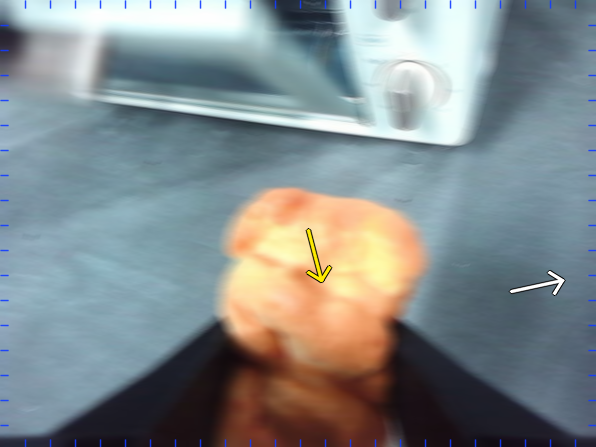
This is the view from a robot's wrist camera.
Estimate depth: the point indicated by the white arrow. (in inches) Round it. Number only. 10
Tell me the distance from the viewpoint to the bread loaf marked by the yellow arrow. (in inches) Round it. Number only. 4
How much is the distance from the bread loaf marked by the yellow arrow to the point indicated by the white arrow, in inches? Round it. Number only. 8
